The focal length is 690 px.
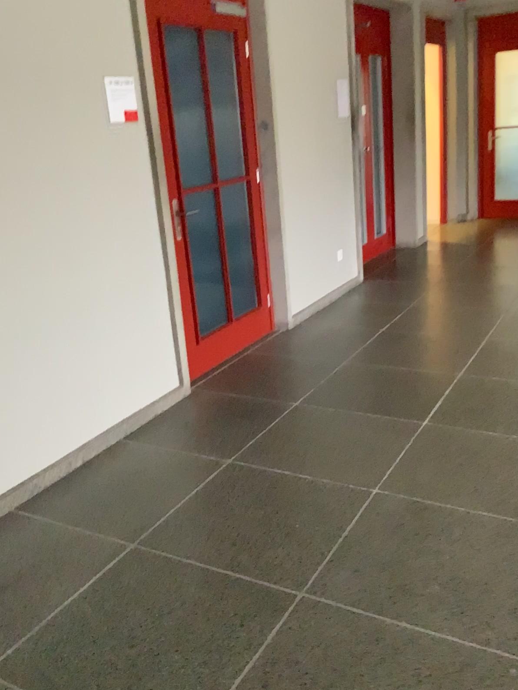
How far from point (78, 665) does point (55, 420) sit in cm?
130

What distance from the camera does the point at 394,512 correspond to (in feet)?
8.62

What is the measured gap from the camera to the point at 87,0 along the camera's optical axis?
3.05 meters

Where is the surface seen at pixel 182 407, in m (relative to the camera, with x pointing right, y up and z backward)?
(-0.41, -0.33, -3.71)

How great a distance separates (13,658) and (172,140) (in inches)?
103

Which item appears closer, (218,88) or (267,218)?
(218,88)

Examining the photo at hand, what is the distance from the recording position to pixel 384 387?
3.75m

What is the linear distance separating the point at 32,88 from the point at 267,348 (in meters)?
2.26

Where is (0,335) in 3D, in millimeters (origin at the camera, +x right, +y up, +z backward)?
(-1040, 36, -2779)

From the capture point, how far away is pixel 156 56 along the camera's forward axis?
11.6 ft

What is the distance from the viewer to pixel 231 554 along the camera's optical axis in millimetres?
2453

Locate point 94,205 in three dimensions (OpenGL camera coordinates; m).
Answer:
(-0.77, 0.65, -3.20)

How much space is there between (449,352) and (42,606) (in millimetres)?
2774

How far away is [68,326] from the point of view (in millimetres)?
3118

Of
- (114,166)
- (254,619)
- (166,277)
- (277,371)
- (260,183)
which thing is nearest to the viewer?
(254,619)

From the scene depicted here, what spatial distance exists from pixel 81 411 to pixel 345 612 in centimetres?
164

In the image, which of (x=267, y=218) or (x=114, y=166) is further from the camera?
(x=267, y=218)

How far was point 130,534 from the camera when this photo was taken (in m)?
2.61

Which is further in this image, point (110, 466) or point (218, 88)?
point (218, 88)

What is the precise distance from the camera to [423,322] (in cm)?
474

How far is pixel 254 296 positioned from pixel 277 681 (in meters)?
3.10

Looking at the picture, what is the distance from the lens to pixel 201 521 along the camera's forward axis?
105 inches

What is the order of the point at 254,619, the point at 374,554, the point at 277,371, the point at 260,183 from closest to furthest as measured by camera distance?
1. the point at 254,619
2. the point at 374,554
3. the point at 277,371
4. the point at 260,183
